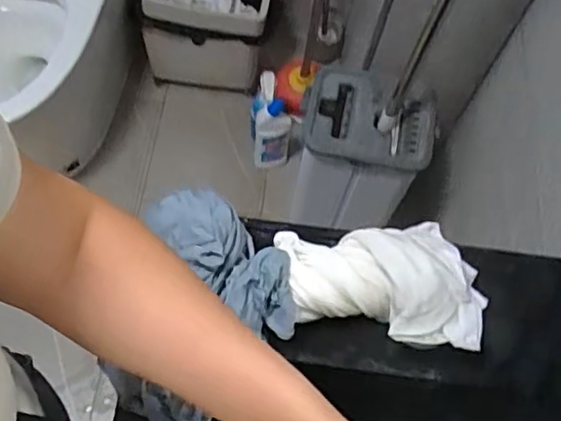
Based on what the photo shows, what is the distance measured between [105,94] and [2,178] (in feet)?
4.676

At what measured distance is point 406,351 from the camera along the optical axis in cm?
58.7

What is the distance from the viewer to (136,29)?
1.511 m

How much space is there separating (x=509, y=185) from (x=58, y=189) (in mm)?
937

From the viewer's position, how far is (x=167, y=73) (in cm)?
170.8

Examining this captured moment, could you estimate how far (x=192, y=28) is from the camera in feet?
4.901

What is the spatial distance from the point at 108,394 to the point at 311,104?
2.642ft

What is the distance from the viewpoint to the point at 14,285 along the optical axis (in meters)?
0.327

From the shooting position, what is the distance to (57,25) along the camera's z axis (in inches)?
54.70

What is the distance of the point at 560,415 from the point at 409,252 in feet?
0.648

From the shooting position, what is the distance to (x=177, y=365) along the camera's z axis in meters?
0.359

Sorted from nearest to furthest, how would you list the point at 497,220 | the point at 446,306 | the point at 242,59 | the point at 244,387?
the point at 244,387
the point at 446,306
the point at 497,220
the point at 242,59

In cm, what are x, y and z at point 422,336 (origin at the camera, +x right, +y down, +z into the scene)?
(12.0, 10.7, 54.0)

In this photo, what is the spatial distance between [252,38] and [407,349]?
108.5 cm

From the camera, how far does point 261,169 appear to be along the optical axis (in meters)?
1.643

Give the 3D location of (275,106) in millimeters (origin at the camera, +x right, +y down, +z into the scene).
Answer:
(-13, -243, 1449)

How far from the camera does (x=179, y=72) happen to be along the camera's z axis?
5.482 feet

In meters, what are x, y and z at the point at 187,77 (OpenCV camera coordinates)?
(-0.256, -0.366, 1.691)

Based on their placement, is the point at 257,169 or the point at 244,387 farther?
the point at 257,169

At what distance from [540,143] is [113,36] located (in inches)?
40.38

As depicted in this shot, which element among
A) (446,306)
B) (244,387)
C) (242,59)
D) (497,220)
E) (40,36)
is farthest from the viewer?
(242,59)

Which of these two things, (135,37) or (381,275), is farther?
(135,37)

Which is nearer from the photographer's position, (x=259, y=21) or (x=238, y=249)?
(x=238, y=249)
